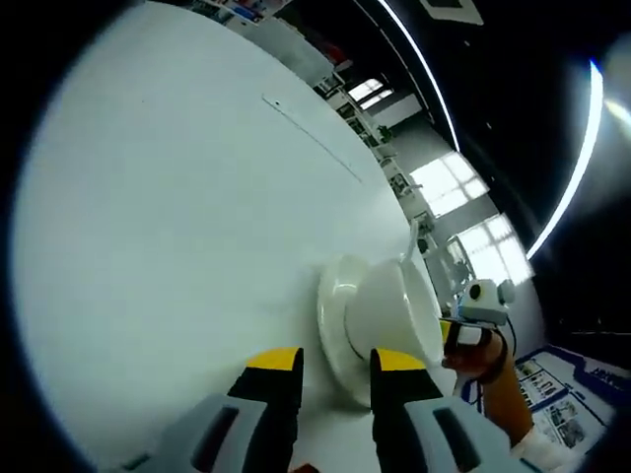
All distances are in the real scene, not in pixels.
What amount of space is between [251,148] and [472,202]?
537.0 cm

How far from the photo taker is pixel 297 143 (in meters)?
0.278

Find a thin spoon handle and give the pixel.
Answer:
(411,244)

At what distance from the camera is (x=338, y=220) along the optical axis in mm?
274

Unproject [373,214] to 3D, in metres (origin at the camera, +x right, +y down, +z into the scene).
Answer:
(0.089, -0.087, 0.427)

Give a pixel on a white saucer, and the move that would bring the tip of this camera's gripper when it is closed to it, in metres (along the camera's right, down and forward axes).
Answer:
(333, 301), offset (0.005, -0.011, 0.055)

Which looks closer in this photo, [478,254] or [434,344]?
[434,344]

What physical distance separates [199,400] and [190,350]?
2.6 centimetres

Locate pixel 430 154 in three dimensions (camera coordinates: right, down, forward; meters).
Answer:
(2.830, -2.885, 4.930)

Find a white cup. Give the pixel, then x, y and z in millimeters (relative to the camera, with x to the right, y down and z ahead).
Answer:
[394,310], at (40, 35, 124)

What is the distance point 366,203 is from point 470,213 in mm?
4967

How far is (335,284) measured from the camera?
0.627 feet

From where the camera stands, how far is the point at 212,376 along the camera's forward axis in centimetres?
7.9

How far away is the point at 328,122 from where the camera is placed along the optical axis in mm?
531

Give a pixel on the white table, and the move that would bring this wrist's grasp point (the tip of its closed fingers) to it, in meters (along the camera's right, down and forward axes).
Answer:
(168, 197), offset (-0.097, -0.086, -0.029)

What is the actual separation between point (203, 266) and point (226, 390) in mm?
69

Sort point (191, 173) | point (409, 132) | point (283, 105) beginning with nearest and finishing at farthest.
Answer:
1. point (191, 173)
2. point (283, 105)
3. point (409, 132)

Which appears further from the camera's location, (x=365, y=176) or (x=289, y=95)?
(x=365, y=176)

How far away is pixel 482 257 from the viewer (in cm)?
371.4

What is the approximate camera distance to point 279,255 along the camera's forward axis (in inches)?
6.21

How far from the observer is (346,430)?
0.408ft
